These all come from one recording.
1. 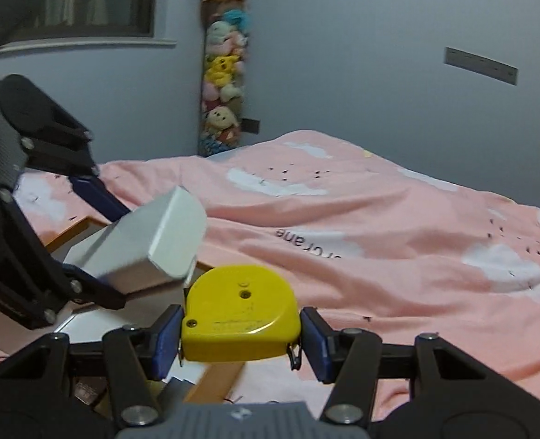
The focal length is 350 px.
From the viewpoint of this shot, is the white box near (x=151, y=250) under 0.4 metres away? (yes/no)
Yes
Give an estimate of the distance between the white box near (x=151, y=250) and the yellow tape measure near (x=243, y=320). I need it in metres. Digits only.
0.07
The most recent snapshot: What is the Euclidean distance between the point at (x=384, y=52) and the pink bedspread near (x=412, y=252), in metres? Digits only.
1.51
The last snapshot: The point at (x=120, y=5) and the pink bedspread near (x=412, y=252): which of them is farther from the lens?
point at (x=120, y=5)
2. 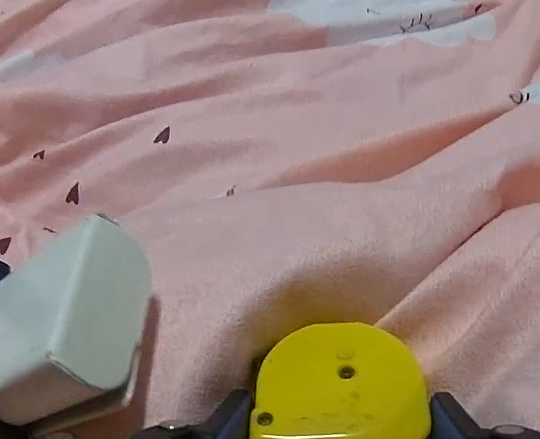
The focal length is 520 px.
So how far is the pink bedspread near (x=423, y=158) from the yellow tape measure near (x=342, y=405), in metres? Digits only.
0.21
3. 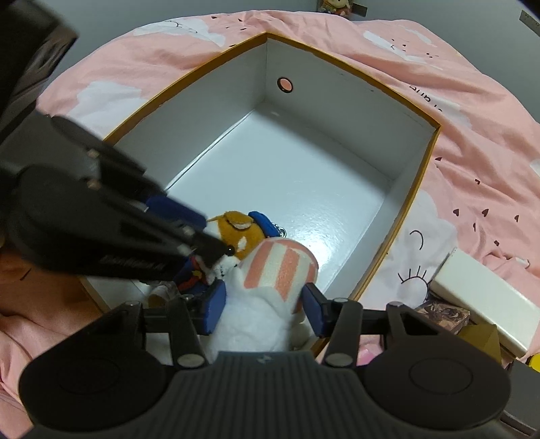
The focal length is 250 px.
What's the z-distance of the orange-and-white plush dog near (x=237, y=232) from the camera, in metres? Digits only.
0.20
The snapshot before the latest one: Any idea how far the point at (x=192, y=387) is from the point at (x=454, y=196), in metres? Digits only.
0.11
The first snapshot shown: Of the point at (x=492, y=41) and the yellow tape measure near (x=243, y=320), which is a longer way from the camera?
point at (x=492, y=41)
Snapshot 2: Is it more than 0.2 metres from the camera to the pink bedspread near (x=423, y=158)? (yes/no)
Yes
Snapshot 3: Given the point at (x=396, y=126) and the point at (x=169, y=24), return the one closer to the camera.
point at (x=396, y=126)
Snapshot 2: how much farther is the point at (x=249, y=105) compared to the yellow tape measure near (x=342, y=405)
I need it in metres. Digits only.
0.23
